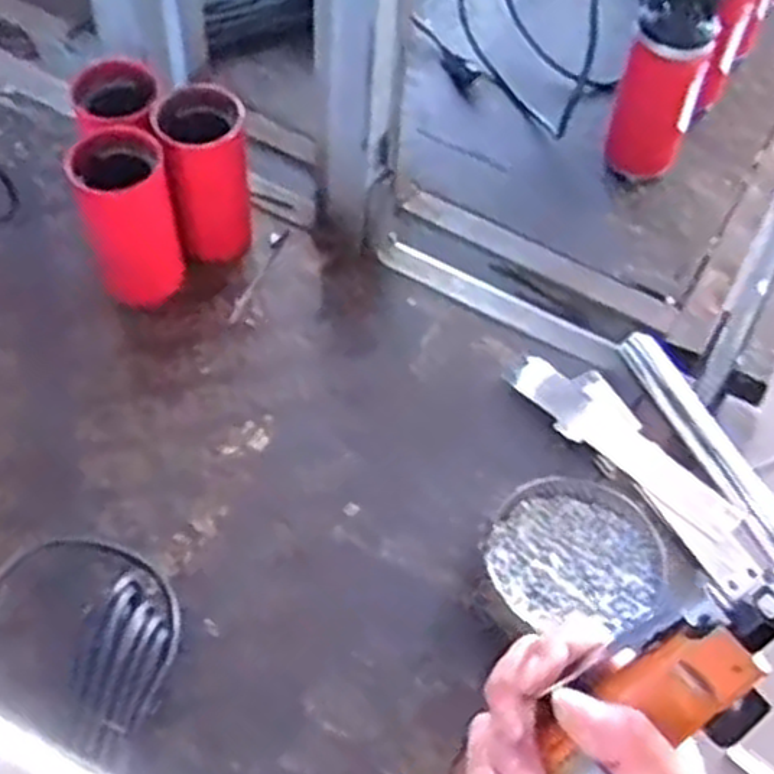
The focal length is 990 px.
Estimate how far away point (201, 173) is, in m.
0.89
